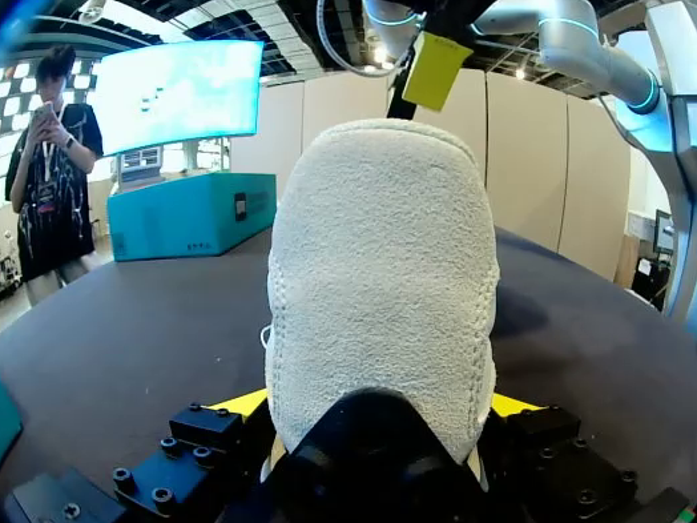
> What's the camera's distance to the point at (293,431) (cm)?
roughly 7.1 cm
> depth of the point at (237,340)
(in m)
roughly 0.201 m
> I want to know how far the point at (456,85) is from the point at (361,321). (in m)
roughly 2.427 m
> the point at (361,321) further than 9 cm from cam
no
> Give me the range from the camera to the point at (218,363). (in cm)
roughly 17.0 cm
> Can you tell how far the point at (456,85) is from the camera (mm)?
roughly 1828 mm
